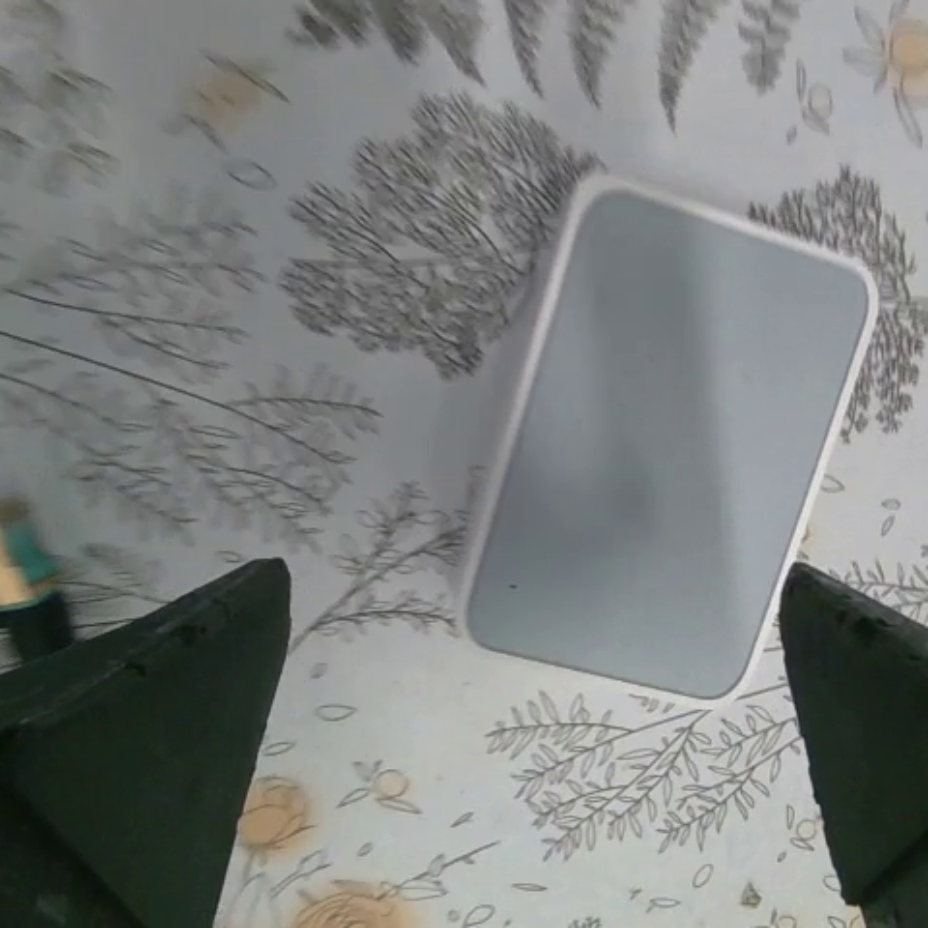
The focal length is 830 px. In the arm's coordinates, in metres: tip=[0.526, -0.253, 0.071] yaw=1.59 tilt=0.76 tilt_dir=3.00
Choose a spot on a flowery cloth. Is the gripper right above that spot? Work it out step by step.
Flowery cloth: pixel (128, 232)
Going straight down, the gripper lands at: (510, 545)
Gap right in the picture: about -0.080 m
Gap up in the picture: about 0.066 m
Picture right, in the arm's axes = (cos(yaw), sin(yaw)) = (cos(1.59), sin(1.59)) = (-0.019, 1.000)
Picture up, in the arm's axes = (-sin(yaw), cos(yaw)) = (-1.000, -0.019)
Move = gap right * picture right + gap up * picture up = -0.080 * (-0.019, 1.000) + 0.066 * (-1.000, -0.019) = (-0.064, -0.081) m
Goal = tip + move = (0.526, -0.253) + (-0.064, -0.081) = (0.462, -0.334) m
Length of the move = sqrt((-0.064)^2 + (-0.081)^2) = 0.103 m
Lined up (within 0.02 m)? 0.103 >= 0.02, so no
